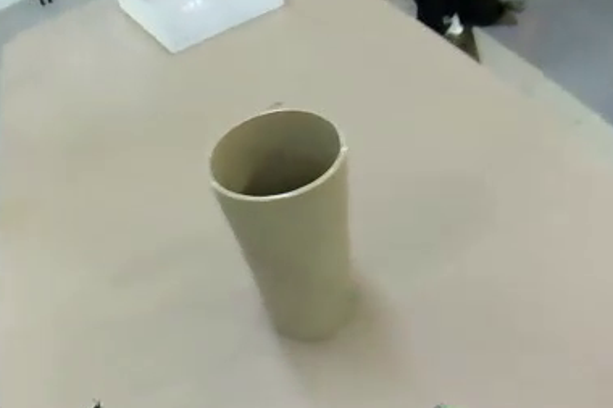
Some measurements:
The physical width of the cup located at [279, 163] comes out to 72 mm.
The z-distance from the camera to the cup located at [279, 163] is 399 mm.
